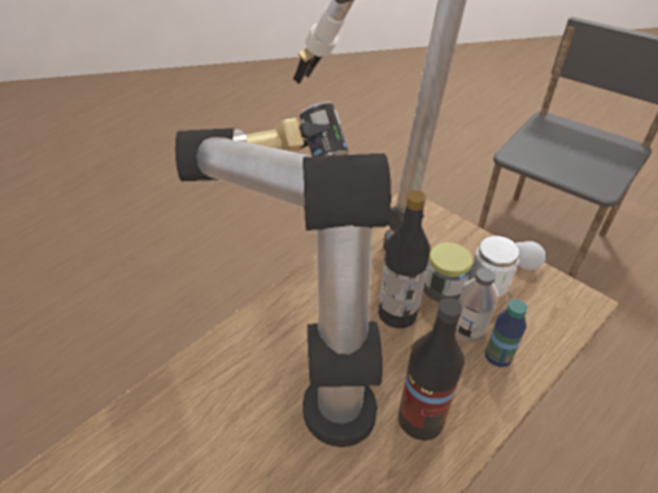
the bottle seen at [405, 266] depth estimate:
99.6 cm
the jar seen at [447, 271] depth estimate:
110.0 cm
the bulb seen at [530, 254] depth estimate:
119.7 cm
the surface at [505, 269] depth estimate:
112.0 cm
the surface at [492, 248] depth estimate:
113.4 cm
